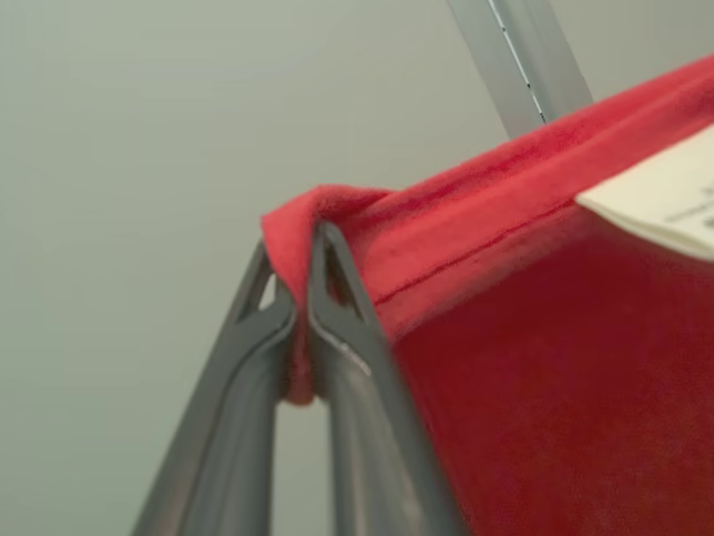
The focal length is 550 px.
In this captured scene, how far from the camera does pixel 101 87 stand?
418 millimetres

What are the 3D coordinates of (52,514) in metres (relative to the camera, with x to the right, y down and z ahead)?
(-0.269, 0.220, 0.462)

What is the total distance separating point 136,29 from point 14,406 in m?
0.347

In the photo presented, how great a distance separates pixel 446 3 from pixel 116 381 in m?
0.427

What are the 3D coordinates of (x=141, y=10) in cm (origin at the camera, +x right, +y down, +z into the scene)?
(-18.1, -21.8, 41.5)

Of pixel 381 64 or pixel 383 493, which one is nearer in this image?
pixel 383 493

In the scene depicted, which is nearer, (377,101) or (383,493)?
(383,493)

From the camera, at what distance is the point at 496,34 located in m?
0.455

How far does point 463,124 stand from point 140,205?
279mm

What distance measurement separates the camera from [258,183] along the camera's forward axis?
1.443 ft

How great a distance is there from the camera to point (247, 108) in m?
0.433

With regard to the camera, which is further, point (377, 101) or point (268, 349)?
point (377, 101)

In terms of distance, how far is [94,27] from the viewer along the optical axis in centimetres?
41.1

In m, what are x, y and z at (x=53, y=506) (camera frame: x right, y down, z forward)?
(-0.267, 0.212, 0.461)

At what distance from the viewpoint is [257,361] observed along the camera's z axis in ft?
0.249

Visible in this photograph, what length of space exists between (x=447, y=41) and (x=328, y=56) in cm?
9.8

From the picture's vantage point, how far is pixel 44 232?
0.430m

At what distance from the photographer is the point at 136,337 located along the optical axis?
449 mm

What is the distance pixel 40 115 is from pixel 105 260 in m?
0.137

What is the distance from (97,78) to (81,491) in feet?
1.182

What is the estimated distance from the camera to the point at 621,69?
0.466m
